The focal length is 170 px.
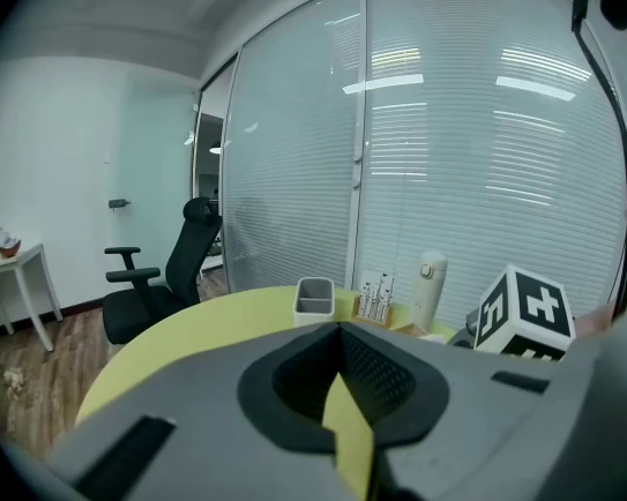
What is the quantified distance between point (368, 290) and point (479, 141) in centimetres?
57.5

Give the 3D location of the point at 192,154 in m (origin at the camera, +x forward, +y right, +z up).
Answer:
(1.584, -1.361, 1.019)

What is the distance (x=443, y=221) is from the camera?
1.513 ft

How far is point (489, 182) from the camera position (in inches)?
13.63

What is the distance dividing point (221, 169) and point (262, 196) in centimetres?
55.2

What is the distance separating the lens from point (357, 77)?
1.602 feet

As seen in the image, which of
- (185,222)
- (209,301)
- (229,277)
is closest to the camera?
(209,301)

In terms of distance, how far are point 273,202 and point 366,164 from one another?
0.53 metres

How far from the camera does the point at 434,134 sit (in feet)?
1.34

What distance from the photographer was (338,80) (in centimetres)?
53.4

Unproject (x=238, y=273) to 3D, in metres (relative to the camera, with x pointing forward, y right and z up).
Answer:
(1.280, -0.563, -0.172)

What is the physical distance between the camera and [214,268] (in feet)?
7.60

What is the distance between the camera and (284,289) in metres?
0.62

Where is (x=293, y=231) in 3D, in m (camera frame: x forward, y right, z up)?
(0.852, -0.097, 0.093)

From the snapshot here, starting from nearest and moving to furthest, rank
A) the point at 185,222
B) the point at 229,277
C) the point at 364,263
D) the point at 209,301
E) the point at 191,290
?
the point at 209,301
the point at 364,263
the point at 191,290
the point at 185,222
the point at 229,277

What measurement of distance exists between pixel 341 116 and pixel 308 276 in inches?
28.82

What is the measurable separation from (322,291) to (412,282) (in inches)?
13.43

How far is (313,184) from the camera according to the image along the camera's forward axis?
0.72 meters

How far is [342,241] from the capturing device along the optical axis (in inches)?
27.55

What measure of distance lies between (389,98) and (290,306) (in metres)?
0.79

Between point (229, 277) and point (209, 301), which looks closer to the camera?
point (209, 301)

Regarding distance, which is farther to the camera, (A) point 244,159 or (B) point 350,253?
(A) point 244,159

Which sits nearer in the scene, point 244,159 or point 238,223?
point 244,159
